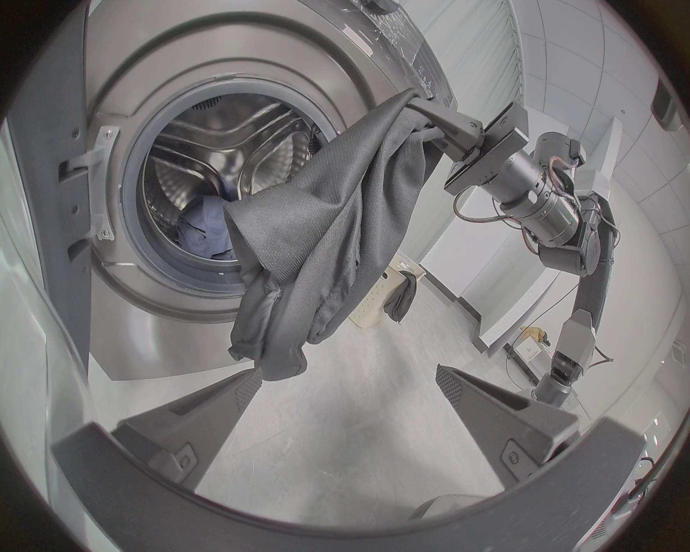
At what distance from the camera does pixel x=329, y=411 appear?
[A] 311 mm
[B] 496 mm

B

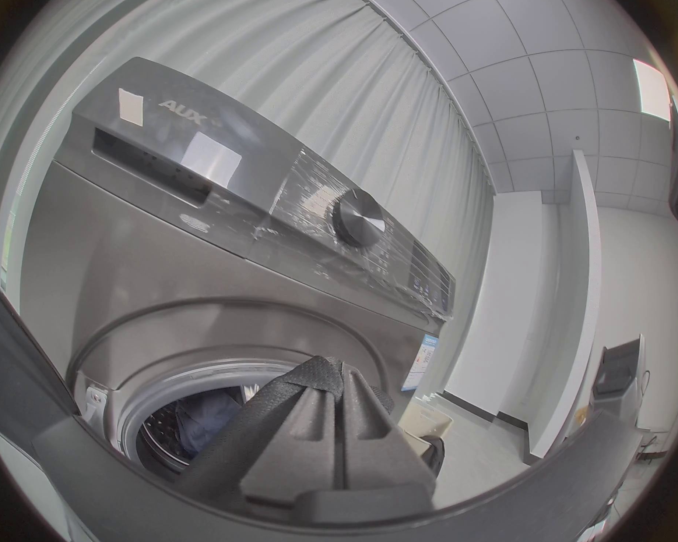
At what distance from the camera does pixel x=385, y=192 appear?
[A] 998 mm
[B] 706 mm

A

